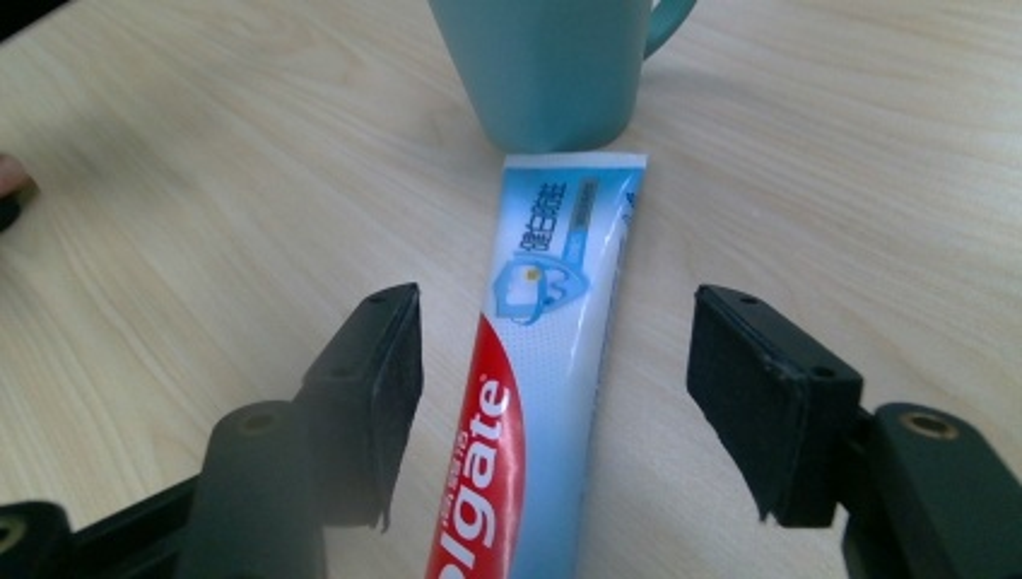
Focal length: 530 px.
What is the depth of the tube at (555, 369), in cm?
15.9
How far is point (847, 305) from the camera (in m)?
0.17
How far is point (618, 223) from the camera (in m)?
0.19
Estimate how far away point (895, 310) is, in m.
0.17
